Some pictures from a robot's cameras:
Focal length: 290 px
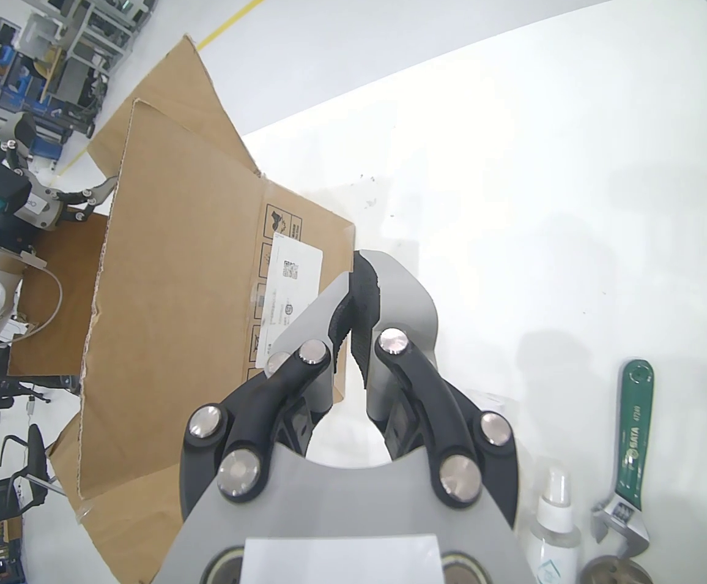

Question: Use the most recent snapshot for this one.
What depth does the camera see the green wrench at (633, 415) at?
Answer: 0.215 m

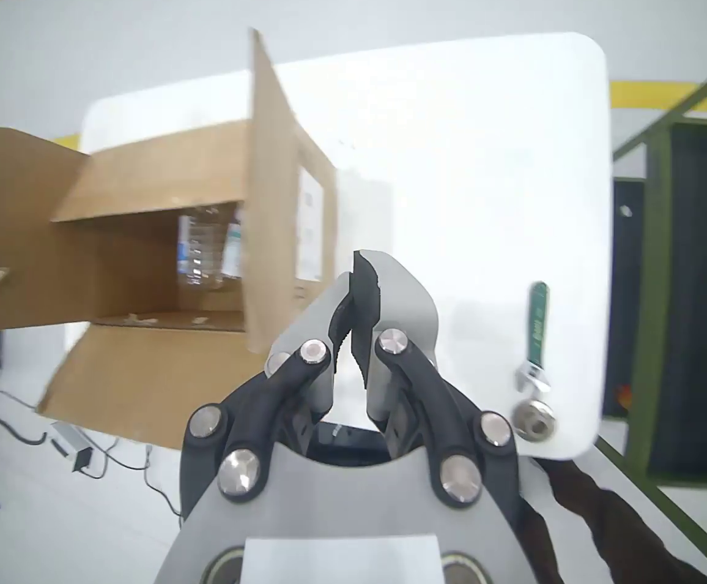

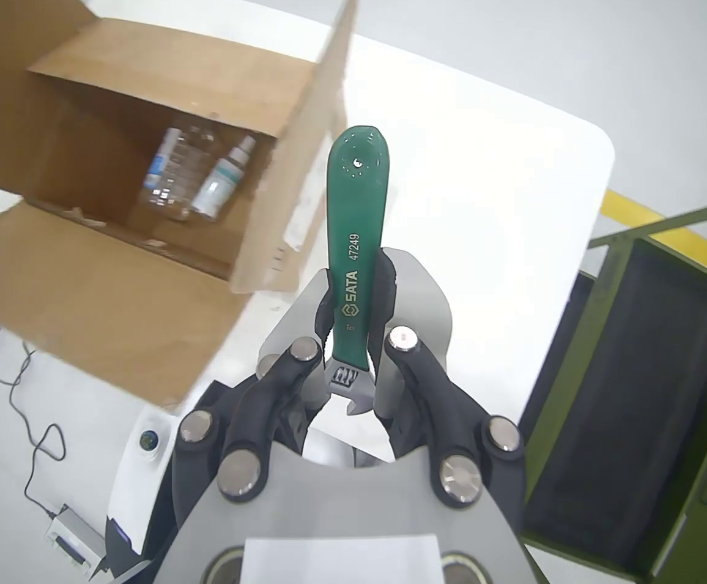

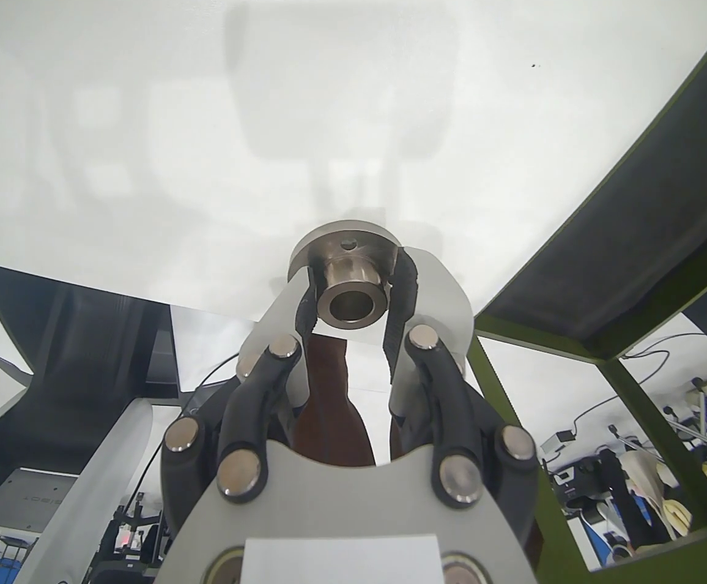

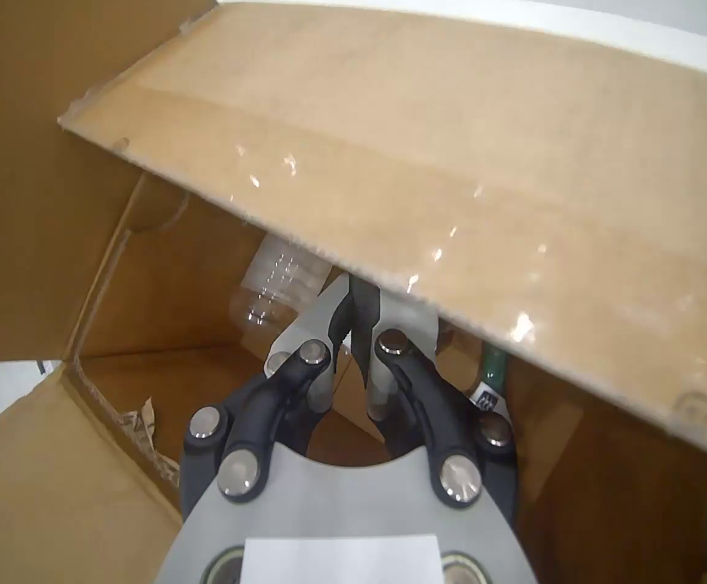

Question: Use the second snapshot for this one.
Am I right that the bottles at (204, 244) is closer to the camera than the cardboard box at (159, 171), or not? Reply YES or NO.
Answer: NO

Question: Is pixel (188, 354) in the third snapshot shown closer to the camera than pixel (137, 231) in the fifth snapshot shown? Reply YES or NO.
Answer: NO

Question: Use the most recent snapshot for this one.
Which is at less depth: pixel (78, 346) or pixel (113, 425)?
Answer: pixel (113, 425)

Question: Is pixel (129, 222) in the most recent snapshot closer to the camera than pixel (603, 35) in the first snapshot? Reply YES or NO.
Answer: YES

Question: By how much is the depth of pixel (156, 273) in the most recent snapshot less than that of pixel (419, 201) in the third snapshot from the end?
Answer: 0.236 m

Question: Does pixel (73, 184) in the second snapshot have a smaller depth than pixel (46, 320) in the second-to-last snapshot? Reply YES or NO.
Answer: YES

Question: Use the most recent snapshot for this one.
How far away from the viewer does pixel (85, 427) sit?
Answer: 0.148 m

